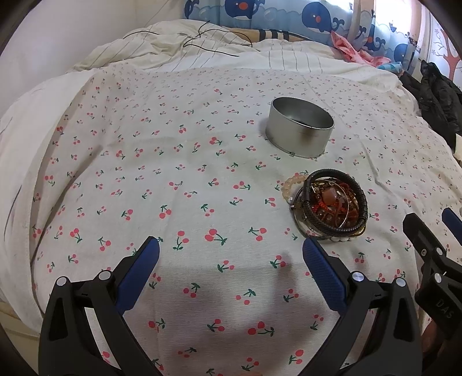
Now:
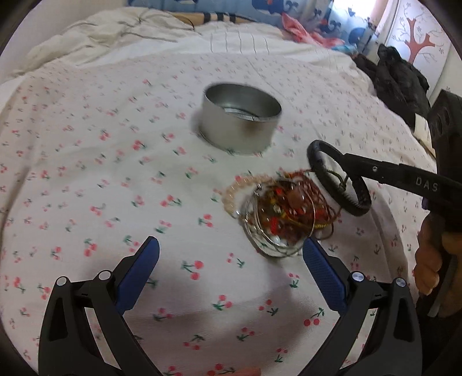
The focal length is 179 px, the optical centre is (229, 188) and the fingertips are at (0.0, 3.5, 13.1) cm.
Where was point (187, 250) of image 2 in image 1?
[253, 220]
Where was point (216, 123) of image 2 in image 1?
[281, 129]
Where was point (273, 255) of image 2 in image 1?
[316, 237]
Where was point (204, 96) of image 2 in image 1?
[270, 107]
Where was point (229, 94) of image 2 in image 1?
[291, 108]
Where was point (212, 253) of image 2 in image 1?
[272, 225]
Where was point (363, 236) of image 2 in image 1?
[396, 234]
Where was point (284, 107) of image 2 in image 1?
[336, 122]
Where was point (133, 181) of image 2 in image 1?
[209, 167]
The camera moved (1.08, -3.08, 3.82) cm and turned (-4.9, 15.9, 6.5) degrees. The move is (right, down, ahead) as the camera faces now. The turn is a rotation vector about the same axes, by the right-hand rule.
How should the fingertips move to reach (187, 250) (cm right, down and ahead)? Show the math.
Match in image 1: (253, 220)
Lens distortion: small
Without the rotation = (253, 220) rotated by (4.9, -15.9, -6.5) degrees = (206, 204)
Parallax in y = 204 - 250 = -46 px
Pixels from centre = 204 - 188 = 16 px
Depth = (focal length × move down - pixels from centre × move ahead) / parallax = (179 × (-3.08) - 16 × 3.82) / (-46) = (-551.32 - 61.12) / (-46) = -612.44 / (-46) = 13.3 cm
Right of the camera ≈ -3.3 cm
Down from the camera ≈ 4.9 cm
From the fingertips = (right, down, depth) - fingertips = (-3.3, 4.9, 13.3) - (0.0, 3.5, 13.1) = (-3.3, 1.4, 0.2) cm
Would closing now pinch that exact spot? maybe
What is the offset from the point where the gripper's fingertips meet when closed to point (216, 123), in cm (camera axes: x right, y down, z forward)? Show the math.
Match in image 1: (281, 129)
Lens distortion: too large to triangulate
Depth by eye ≈ 18.2 cm
Right of the camera ≈ -1.4 cm
Down from the camera ≈ -7.0 cm
From the fingertips = (right, down, depth) - fingertips = (-1.4, -7.0, 18.2) - (0.0, 3.5, 13.1) = (-1.4, -10.5, 5.1) cm
Would closing now pinch that exact spot? no
